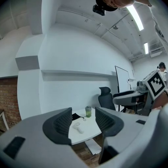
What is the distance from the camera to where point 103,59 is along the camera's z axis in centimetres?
124.6

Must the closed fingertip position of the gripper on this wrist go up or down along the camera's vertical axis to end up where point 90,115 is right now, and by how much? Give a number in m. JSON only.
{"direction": "down", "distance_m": 0.371}

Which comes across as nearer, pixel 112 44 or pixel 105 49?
pixel 105 49

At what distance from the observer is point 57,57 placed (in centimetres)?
72.9

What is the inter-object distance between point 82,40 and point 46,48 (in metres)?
0.89

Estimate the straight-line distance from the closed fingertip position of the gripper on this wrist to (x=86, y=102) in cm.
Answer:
98.8

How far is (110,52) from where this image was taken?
1561 mm

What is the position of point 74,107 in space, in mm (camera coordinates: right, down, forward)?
(-177, 468, 910)

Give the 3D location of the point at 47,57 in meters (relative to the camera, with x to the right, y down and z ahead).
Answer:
(-0.607, -0.443, 0.650)

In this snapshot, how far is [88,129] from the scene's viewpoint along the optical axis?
14.87 inches

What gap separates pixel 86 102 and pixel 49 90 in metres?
0.77

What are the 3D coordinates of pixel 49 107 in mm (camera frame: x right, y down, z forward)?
(-607, 422, 707)

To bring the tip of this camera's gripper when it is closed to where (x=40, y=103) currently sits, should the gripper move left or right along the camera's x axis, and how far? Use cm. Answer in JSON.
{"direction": "left", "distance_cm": 61.3}

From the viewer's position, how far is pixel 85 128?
0.39 meters

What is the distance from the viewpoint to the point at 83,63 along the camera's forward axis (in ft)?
3.09

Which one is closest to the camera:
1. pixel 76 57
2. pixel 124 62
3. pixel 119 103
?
pixel 119 103

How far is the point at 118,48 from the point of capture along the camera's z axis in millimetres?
2028

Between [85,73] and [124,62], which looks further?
[124,62]

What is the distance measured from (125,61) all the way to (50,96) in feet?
12.58

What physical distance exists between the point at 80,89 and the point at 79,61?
57.3cm

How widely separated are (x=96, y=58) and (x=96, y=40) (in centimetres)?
87.6

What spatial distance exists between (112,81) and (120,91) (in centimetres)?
46.5

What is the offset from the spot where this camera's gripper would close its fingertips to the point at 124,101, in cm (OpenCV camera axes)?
(11.2, 0.0, 1.0)

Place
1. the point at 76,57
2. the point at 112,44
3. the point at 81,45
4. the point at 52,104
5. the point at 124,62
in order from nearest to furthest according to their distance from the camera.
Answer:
the point at 52,104
the point at 76,57
the point at 81,45
the point at 112,44
the point at 124,62

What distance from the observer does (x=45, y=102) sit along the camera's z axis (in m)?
0.69

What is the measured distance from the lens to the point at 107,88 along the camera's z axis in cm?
104.0

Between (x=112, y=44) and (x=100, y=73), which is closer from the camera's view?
(x=100, y=73)
